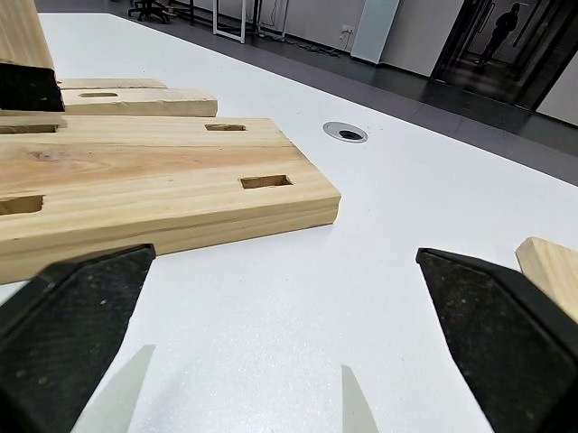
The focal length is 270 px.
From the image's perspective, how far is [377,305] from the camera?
158mm

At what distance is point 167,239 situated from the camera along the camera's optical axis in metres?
0.153

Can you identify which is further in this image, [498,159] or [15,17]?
[498,159]

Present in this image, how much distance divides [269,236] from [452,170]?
10.33 inches

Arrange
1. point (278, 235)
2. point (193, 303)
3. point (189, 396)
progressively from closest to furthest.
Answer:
1. point (189, 396)
2. point (193, 303)
3. point (278, 235)

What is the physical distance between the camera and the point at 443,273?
0.271 feet

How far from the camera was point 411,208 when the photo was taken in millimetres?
244

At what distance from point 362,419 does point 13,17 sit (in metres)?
0.276

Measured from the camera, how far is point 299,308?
0.147 m

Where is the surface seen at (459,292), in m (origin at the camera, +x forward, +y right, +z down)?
(0.076, 0.047, 0.016)

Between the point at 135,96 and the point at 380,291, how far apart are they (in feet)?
0.895

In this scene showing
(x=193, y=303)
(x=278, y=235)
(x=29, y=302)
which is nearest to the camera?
(x=29, y=302)

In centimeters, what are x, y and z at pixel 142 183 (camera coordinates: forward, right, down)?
(16.2, -8.6, -2.9)

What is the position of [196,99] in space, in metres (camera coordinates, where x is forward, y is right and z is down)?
(0.279, -0.092, -0.136)

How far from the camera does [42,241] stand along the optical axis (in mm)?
126

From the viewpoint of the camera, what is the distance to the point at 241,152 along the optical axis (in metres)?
0.211

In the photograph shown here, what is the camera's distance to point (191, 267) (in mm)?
153

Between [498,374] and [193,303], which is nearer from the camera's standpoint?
[498,374]

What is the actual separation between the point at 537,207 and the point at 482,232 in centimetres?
12.2

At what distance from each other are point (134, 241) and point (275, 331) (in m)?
0.088

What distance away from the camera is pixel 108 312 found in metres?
0.073

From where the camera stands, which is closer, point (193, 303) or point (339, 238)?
point (193, 303)

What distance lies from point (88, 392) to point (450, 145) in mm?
451
